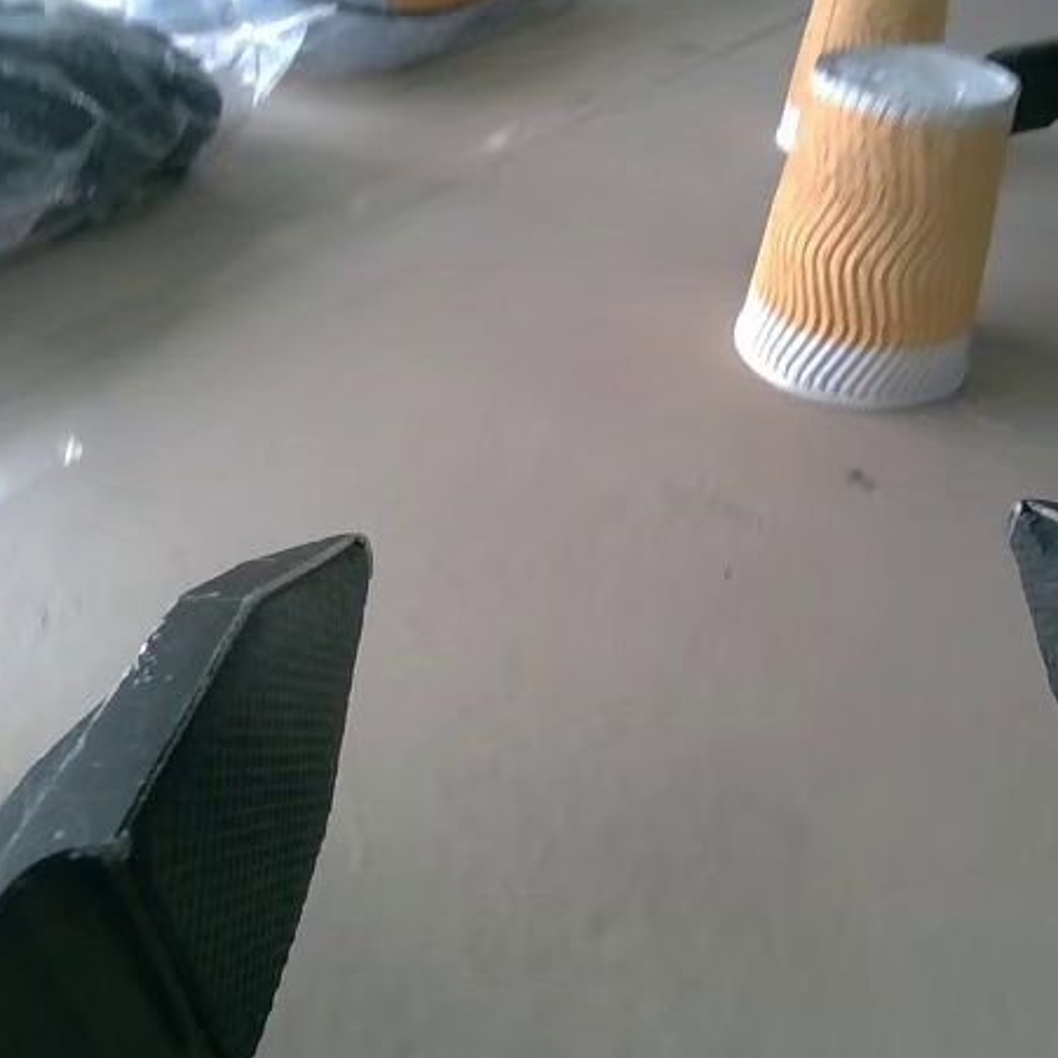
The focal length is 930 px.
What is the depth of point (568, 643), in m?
0.210
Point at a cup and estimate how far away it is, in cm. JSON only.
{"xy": [859, 306], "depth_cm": 26.0}
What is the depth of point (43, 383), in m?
0.273
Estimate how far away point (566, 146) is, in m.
0.425
